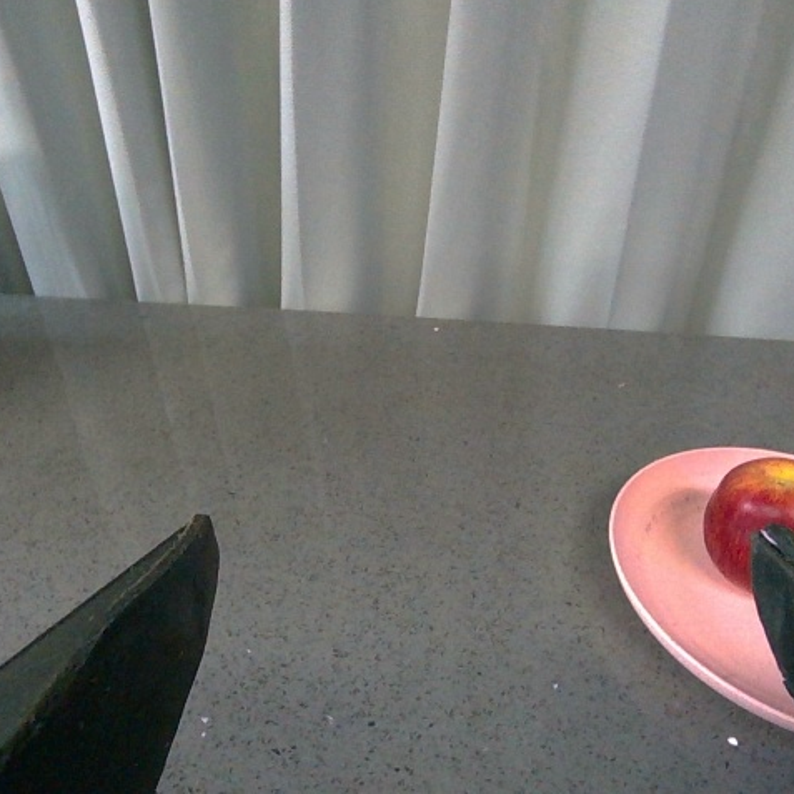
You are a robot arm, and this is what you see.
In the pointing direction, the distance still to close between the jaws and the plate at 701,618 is 0.190m.
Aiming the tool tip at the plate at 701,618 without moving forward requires 0.155m right and 0.227m down.
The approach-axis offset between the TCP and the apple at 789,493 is 0.216m.
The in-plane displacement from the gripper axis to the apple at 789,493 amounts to 0.200m right and 0.158m down.
